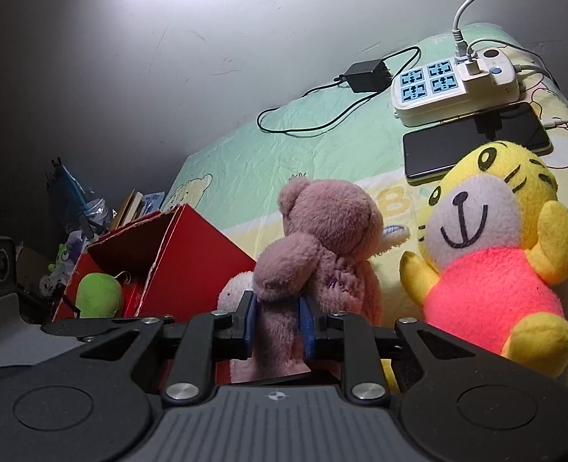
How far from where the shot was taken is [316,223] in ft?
0.569

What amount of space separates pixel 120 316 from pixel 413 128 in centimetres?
48.9

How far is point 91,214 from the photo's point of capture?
3.007 ft

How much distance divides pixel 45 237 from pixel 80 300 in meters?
1.429

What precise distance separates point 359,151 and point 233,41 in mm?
352

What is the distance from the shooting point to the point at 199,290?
1.000ft

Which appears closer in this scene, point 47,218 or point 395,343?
point 395,343

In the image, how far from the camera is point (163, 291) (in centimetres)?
26.9

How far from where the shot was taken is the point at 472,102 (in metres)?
0.300

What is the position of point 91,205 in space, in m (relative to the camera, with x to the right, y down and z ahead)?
(-0.655, -0.083, 0.938)

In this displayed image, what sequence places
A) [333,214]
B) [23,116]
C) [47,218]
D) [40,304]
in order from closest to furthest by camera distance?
[333,214] < [23,116] < [40,304] < [47,218]

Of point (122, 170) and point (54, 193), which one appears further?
point (54, 193)

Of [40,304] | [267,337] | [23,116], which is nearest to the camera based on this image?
[267,337]

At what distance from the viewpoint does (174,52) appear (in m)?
0.561

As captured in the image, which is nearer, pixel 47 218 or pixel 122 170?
pixel 122 170

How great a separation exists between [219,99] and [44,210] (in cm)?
114.8

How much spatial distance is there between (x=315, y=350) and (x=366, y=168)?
0.316 m

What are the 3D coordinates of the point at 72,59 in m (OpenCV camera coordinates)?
(-0.525, -0.423, 0.573)

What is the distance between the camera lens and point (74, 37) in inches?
20.61

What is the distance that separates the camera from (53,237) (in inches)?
52.66

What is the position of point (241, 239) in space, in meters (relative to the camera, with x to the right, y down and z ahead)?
(-0.060, 0.012, 0.448)

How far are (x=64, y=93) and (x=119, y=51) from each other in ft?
0.857

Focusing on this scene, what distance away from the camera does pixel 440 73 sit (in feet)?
1.101
